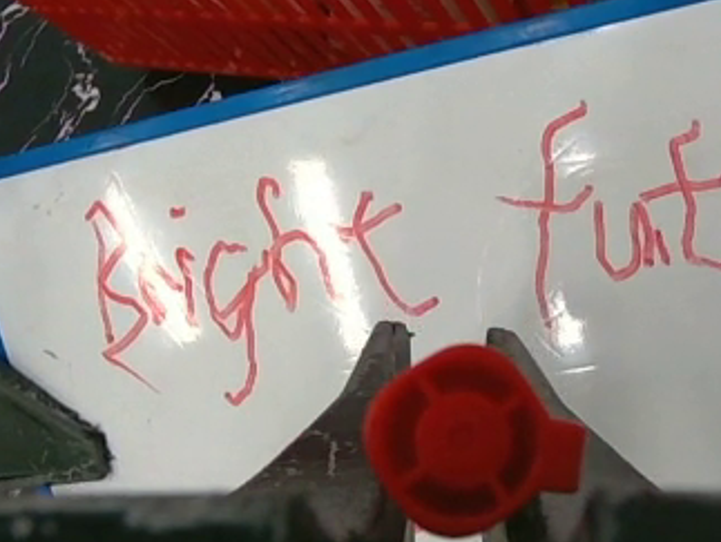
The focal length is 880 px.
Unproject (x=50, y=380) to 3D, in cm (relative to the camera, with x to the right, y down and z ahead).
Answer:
(-9.2, 3.3, 27.7)

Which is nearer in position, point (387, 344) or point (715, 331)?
point (387, 344)

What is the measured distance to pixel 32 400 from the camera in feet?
0.880

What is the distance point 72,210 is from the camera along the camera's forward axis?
0.855 feet

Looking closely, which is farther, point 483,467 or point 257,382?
point 257,382

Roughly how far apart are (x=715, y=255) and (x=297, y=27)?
0.777 ft

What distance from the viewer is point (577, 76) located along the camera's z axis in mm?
193

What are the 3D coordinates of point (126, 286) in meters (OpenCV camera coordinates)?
(-0.066, 0.004, 0.260)

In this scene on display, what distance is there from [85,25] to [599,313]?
362 millimetres

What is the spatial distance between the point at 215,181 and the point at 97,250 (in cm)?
4.6

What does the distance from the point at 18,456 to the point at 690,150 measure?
0.689 ft

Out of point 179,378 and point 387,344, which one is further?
point 179,378

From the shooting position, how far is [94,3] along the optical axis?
43.9cm

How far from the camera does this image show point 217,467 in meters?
0.262

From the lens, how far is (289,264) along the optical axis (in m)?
0.237

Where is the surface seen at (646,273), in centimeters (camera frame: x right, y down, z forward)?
(6.6, 0.1, 19.7)

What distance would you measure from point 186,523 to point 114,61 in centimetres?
51.2

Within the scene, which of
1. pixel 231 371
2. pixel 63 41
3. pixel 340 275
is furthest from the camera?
pixel 63 41

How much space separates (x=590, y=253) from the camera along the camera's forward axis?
0.201 meters

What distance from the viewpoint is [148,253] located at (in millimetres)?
254

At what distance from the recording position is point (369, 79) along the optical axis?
0.705 ft

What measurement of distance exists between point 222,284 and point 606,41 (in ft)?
0.399

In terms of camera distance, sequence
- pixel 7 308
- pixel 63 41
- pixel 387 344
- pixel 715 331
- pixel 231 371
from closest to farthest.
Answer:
1. pixel 387 344
2. pixel 715 331
3. pixel 231 371
4. pixel 7 308
5. pixel 63 41
